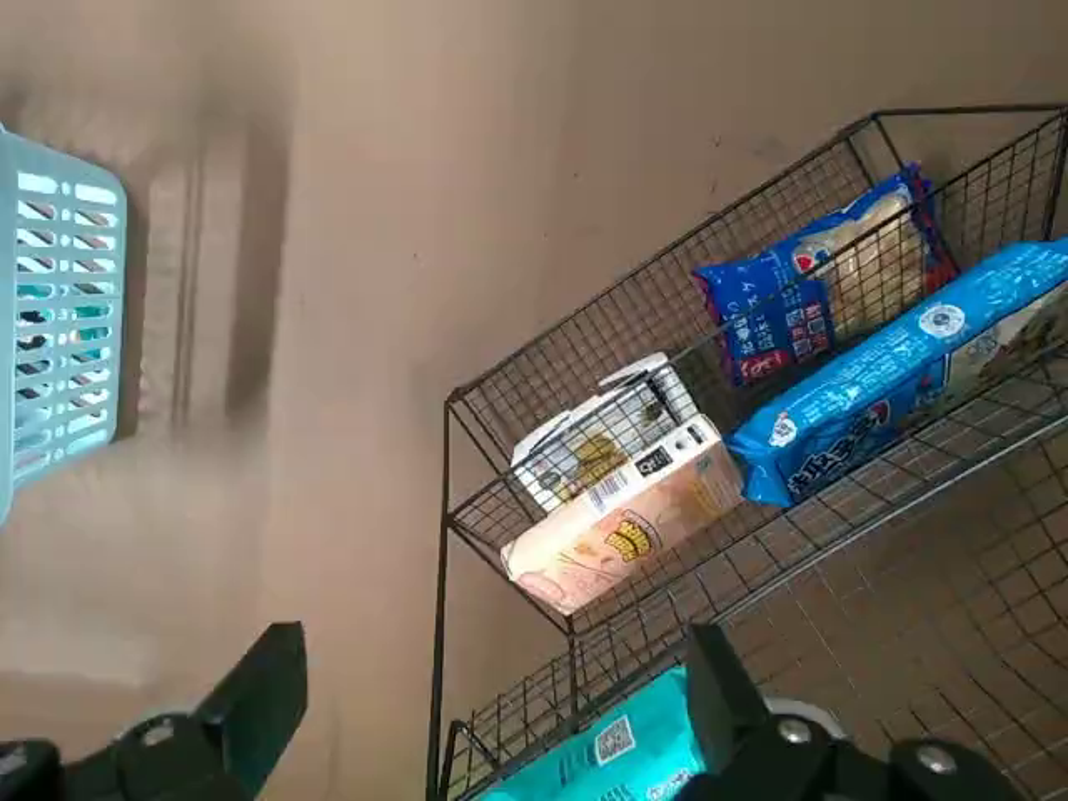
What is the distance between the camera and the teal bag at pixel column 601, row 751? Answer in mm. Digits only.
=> 231
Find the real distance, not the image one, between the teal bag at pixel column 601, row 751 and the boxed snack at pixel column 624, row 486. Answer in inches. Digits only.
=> 7.1
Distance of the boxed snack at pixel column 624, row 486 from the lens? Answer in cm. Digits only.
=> 39.1
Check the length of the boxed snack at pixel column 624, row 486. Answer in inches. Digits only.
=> 5.9
